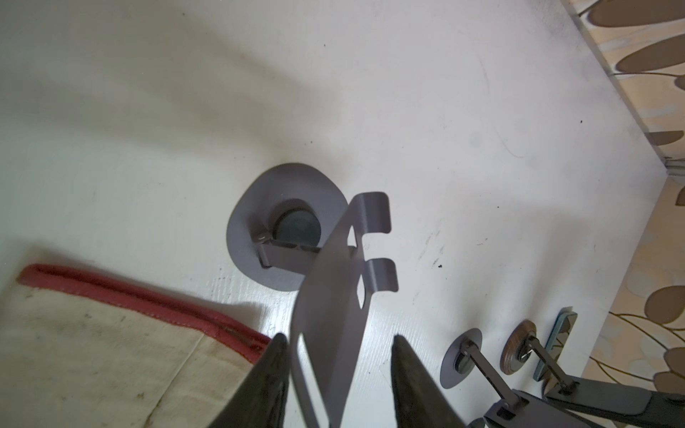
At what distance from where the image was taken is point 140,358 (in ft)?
0.44

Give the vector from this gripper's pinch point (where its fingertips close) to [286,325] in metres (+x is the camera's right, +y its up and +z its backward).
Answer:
(-0.042, -0.030, -0.091)

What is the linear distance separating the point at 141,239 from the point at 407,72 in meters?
0.20

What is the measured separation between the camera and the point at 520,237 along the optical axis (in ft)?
1.09

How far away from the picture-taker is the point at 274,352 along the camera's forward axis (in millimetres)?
81

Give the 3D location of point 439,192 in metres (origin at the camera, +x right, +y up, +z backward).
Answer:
(0.094, 0.020, -0.231)

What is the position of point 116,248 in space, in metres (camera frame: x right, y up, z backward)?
(-0.117, -0.017, -0.124)

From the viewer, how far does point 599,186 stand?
1.406 feet

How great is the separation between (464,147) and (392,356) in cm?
20.8

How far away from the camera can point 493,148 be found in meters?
0.26

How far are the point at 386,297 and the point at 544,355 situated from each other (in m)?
0.33

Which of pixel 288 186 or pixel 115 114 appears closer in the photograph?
pixel 115 114

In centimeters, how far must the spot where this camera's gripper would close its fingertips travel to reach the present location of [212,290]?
10.0

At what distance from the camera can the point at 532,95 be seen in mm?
267

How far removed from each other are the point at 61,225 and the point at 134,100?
65 millimetres

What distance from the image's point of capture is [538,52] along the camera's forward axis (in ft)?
0.83

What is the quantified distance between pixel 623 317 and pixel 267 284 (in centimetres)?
102.1

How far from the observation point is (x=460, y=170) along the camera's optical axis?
239 mm

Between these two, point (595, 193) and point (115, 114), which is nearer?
point (115, 114)

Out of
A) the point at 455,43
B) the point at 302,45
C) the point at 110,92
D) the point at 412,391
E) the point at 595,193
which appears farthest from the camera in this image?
the point at 595,193

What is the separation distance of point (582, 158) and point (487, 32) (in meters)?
0.29

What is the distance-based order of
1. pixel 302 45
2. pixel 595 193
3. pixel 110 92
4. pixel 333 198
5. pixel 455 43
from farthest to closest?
pixel 595 193 → pixel 455 43 → pixel 333 198 → pixel 302 45 → pixel 110 92

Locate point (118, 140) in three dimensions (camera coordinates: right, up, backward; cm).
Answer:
(-10.8, 3.3, -11.5)

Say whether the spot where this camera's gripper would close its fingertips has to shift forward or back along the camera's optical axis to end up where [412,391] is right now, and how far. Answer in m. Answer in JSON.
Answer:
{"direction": "back", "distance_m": 0.027}

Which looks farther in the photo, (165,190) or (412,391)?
(165,190)

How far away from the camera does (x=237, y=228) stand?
5.90 inches

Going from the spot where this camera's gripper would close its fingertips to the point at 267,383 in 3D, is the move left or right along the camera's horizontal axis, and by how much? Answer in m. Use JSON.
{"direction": "left", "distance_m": 0.021}
